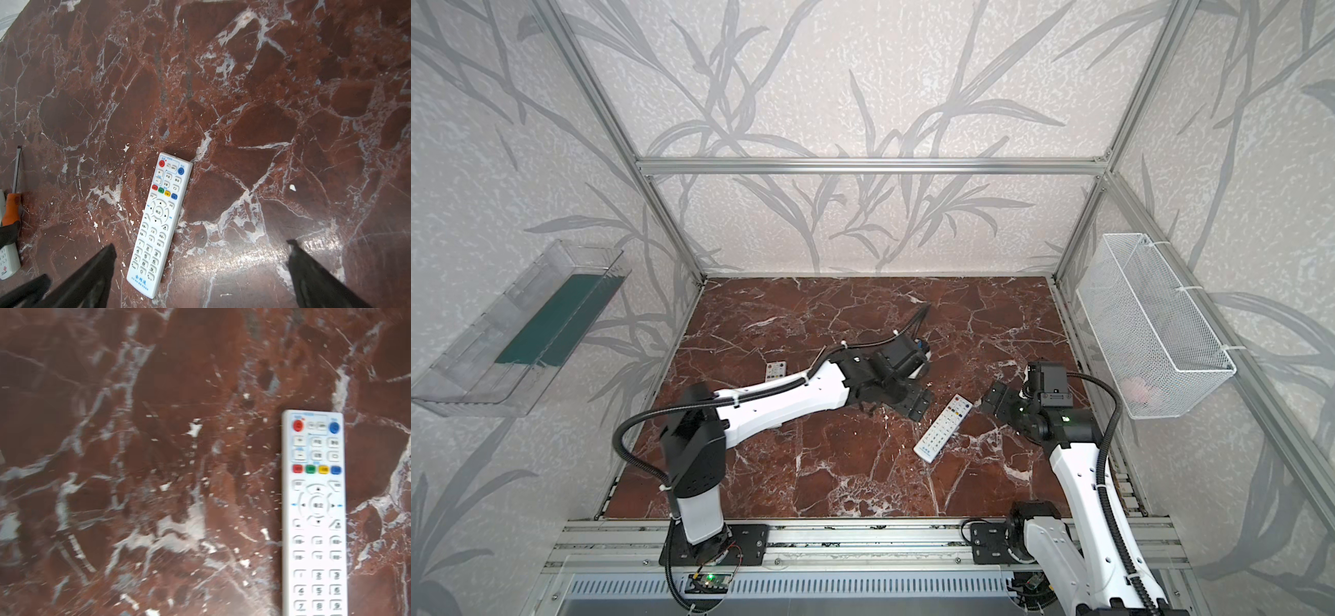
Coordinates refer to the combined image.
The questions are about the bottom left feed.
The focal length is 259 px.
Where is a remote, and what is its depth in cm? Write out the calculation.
Location: (316, 535)
Edges: (282, 537), (345, 536)
Size in pixels = sqrt((345 - 282)^2 + (537 - 536)^2) = 63 px
Real size ≈ 5.1 cm
Depth = focal length * real size / size in pixels = 259 * 5.1 / 63 = 21.0 cm
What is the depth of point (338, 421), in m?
0.212
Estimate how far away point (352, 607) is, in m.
0.223
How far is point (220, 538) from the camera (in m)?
0.212
